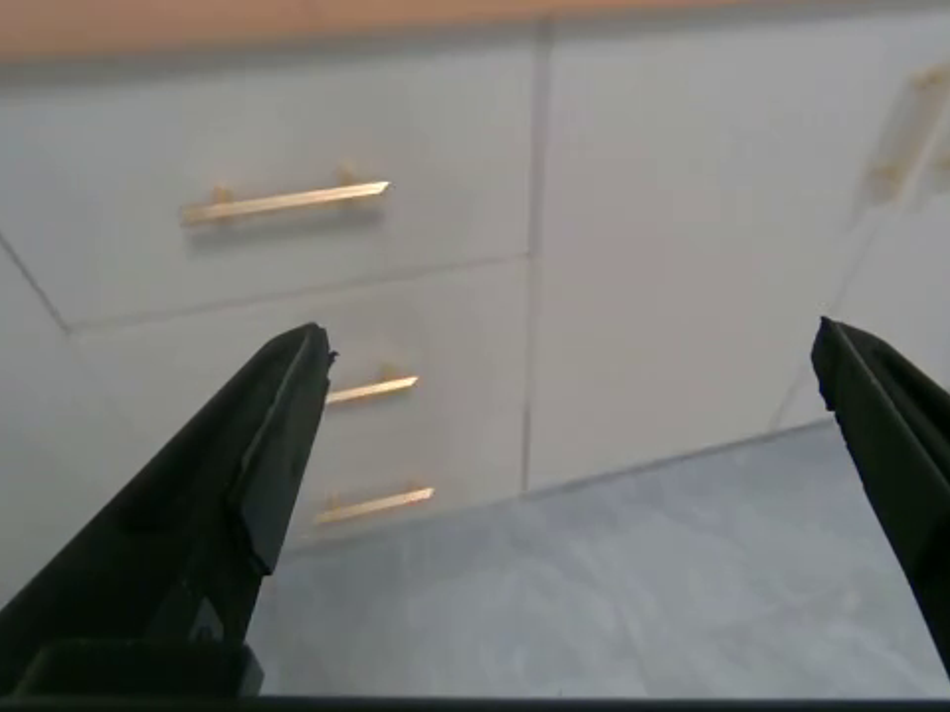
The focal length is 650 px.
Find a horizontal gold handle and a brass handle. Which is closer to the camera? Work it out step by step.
Horizontal gold handle: at (228, 208), depth ≈ 46.6 cm
Brass handle: at (915, 117), depth ≈ 59.5 cm
Depths: 46.6 < 59.5
Closer: horizontal gold handle
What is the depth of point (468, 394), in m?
0.724
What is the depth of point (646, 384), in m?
0.821
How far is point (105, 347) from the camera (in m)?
0.532
